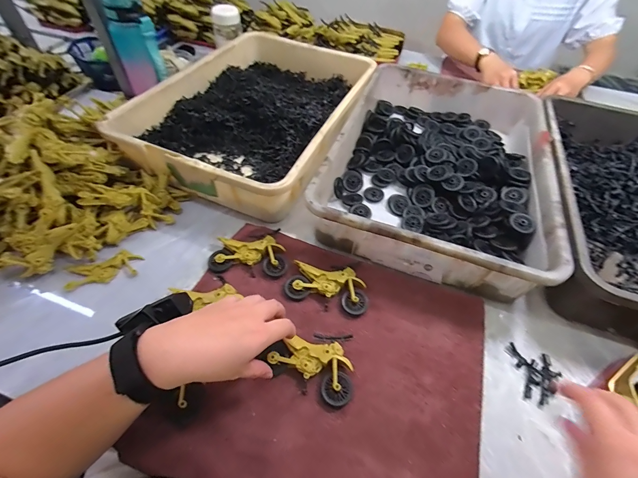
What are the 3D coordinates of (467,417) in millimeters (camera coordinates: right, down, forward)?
(173, 207, 358)

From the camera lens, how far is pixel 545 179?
50.2 centimetres

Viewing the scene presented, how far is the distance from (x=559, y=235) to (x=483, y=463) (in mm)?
303

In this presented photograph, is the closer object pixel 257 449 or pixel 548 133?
pixel 257 449

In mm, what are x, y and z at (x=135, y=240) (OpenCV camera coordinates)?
(-296, 3, 498)

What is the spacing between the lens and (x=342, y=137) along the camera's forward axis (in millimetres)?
540

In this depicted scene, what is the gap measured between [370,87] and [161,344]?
62.8 centimetres

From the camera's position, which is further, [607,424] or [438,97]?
[438,97]

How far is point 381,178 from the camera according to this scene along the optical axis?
60.6 cm

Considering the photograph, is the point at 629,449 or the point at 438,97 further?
the point at 438,97

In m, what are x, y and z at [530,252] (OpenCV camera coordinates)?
(0.320, 0.020, 0.467)

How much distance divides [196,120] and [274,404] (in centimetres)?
55.1

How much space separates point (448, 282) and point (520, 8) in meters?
0.947

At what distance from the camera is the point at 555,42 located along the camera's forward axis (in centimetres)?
92.2

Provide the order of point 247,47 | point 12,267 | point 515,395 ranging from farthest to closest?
point 247,47, point 12,267, point 515,395

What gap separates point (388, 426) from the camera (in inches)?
13.71

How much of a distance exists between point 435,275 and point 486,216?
6.13 inches

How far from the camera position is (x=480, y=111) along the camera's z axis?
728 mm

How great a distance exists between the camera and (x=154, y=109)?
0.604 m

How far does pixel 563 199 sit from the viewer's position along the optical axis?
465 mm

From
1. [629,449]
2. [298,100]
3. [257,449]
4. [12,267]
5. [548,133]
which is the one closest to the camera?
[629,449]

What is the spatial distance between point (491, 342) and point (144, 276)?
1.654ft

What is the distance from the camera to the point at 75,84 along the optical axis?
74.5 centimetres
